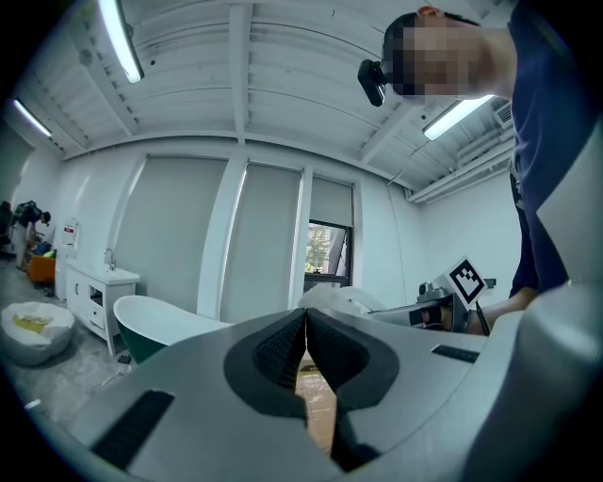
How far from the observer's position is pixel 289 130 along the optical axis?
1565 millimetres

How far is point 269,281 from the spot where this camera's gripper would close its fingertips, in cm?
156.8

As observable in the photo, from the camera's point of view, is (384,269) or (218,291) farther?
(384,269)

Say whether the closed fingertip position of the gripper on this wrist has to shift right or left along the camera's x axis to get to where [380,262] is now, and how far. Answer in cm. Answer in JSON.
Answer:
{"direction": "right", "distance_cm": 104.8}

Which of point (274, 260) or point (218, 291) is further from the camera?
point (274, 260)

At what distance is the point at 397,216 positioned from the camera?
2.049m

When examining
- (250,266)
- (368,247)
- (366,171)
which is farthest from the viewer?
(366,171)

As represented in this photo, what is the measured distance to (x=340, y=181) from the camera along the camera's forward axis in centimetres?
207.1

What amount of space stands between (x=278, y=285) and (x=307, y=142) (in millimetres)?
1815

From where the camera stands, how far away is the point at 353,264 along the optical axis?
1916 millimetres

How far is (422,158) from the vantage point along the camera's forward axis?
1.606 metres

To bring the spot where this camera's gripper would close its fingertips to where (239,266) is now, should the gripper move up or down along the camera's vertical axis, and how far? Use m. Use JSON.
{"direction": "down", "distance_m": 0.239}

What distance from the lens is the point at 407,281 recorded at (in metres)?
1.871

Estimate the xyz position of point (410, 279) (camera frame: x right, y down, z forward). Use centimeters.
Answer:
(169.6, 60.2, 189.7)

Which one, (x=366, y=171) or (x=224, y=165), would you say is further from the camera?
(x=366, y=171)

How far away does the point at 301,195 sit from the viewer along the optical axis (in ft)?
5.774

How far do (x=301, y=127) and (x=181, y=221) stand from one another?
188.5cm

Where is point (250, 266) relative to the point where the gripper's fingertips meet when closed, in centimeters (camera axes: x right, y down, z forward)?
(-60.7, 24.1, 143.9)

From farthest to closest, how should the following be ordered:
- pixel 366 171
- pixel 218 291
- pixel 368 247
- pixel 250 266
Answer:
pixel 366 171, pixel 368 247, pixel 250 266, pixel 218 291

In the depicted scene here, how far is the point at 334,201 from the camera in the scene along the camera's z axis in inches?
78.99

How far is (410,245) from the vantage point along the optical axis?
201.9 cm

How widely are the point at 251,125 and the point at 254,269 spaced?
71.34 inches

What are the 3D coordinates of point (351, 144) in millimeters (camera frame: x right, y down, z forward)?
(679, -1343, 1692)

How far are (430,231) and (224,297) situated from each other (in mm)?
3430

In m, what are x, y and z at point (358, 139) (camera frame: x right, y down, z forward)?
(0.745, -1.363, 1.599)

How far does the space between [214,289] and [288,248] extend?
940 mm

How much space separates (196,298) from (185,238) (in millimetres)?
710
